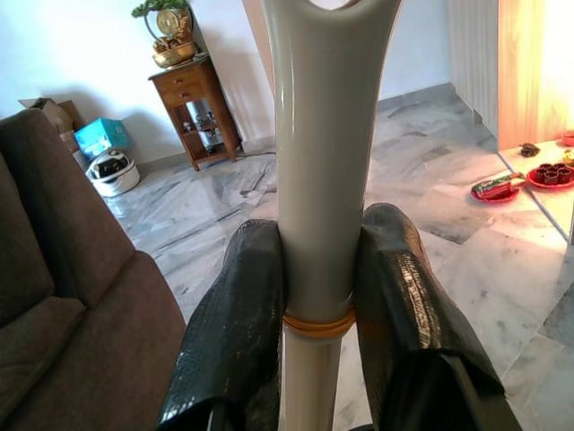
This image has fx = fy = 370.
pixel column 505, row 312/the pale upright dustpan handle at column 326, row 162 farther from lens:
Pixel column 505, row 312
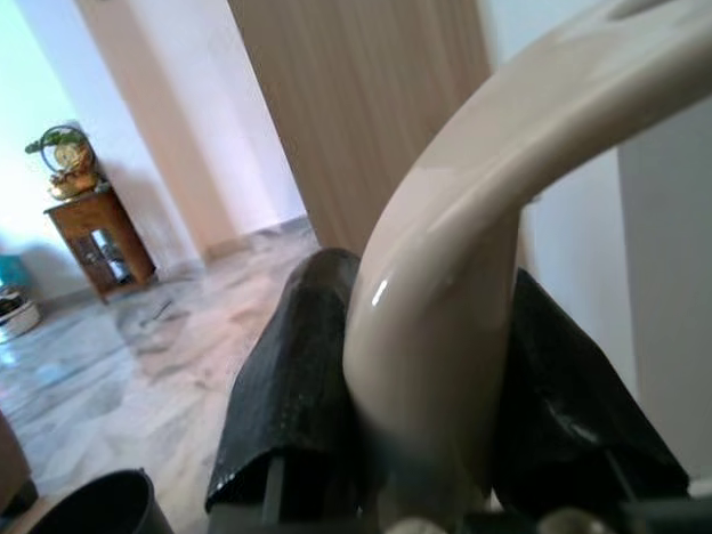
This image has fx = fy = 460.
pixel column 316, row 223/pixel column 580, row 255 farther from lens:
Pixel column 316, row 223
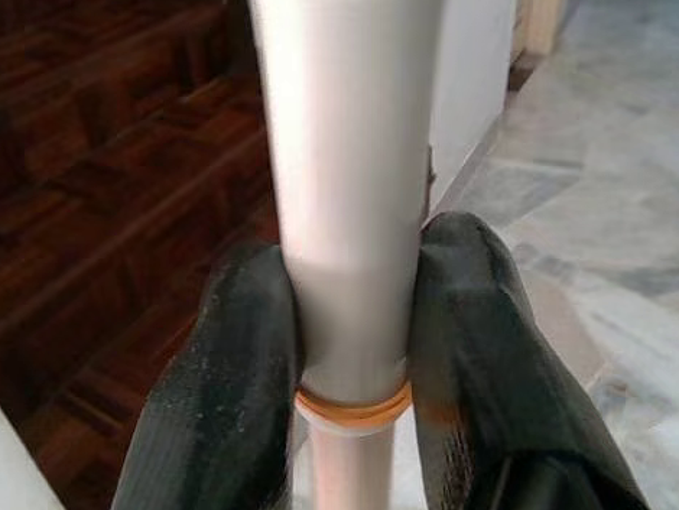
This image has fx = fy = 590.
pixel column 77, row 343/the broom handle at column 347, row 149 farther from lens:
Pixel column 77, row 343
